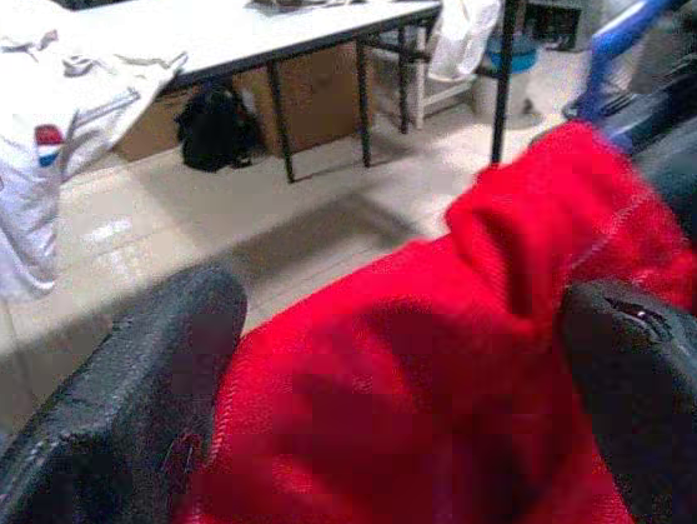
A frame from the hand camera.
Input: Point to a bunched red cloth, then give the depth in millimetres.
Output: (451, 365), 91 mm
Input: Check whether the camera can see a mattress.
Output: Nope.
